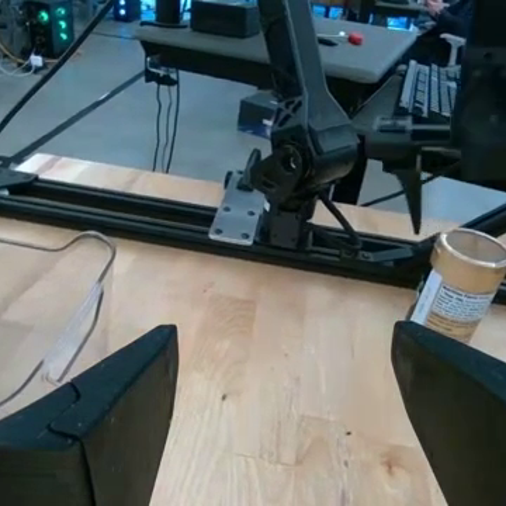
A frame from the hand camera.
What's the fingertip-to-target distance if the target is the tan canister? roughly 0.303 m
